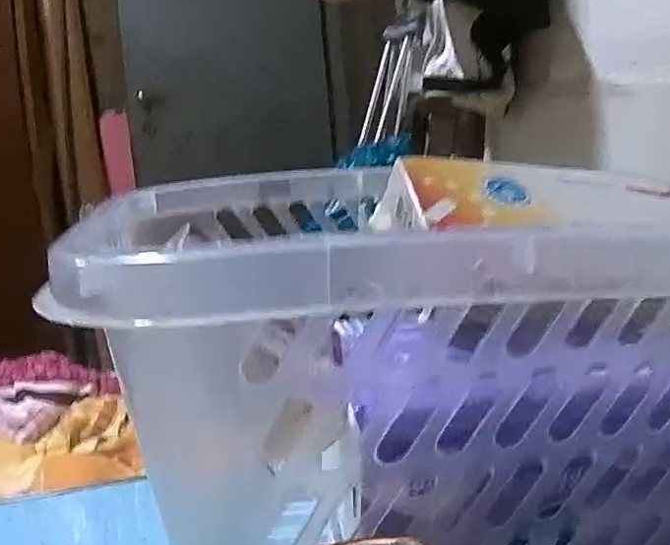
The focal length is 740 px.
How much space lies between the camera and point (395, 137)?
1.88 metres

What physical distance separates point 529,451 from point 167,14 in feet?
8.63

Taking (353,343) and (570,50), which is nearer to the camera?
(353,343)

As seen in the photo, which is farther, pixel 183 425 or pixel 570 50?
pixel 570 50

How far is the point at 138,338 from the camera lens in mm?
174

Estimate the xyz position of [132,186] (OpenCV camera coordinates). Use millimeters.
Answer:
(-727, -335, 2606)

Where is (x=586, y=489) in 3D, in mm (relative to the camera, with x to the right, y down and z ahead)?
(72, 59, 194)

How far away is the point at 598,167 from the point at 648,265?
122.6 centimetres

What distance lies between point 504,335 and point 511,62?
1.44 meters

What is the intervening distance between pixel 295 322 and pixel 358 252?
2.3 centimetres

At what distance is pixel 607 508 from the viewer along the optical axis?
19.6 cm

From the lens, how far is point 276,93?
2.74 m

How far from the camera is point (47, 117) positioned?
94.58 inches

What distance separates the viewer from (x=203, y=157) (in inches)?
105.42

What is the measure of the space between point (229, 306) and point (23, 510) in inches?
8.18

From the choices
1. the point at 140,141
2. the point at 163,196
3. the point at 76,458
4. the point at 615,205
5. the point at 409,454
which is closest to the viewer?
the point at 409,454

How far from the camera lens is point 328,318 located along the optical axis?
0.17 m

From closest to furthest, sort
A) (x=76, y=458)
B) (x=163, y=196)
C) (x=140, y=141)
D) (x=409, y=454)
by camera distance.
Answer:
(x=409, y=454), (x=163, y=196), (x=76, y=458), (x=140, y=141)

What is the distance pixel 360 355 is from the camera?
17.4cm

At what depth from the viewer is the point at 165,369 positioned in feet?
0.57

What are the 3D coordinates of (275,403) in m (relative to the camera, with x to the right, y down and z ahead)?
(-0.014, 0.032, 0.176)

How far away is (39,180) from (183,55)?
0.70 m

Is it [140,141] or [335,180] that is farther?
[140,141]
